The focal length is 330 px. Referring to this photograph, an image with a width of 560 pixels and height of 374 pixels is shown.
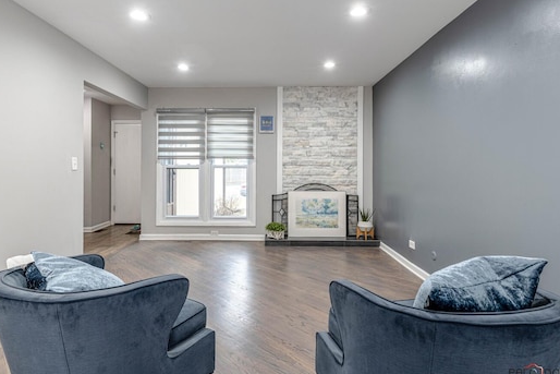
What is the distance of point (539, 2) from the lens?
6.75 feet

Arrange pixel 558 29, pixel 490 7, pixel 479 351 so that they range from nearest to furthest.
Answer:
pixel 479 351 < pixel 558 29 < pixel 490 7

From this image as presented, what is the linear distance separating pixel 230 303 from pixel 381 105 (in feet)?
12.2

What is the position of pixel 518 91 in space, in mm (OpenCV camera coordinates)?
(1593, -649, 2252)

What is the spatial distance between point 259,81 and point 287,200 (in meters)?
1.98

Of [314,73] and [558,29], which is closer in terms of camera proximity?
[558,29]

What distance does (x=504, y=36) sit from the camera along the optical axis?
2356 mm

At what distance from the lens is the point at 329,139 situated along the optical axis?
5.55m

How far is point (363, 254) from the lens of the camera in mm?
4822

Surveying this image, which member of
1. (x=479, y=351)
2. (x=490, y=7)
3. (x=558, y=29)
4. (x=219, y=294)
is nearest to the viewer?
(x=479, y=351)

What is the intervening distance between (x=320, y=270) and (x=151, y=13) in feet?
10.6

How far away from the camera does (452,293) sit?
112 cm

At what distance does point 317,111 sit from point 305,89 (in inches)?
16.5

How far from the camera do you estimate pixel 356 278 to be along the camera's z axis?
3.73 metres

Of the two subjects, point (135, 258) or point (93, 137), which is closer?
point (135, 258)

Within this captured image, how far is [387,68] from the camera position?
4.49m

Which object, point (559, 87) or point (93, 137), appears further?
point (93, 137)

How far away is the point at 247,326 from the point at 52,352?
5.26 ft

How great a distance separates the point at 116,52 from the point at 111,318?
3.58 metres

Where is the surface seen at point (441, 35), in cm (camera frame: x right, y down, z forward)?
(158, -149, 323)

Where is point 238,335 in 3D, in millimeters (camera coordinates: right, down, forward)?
(-306, 1056, 2395)

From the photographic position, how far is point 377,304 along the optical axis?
108cm

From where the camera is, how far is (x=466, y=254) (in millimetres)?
2928
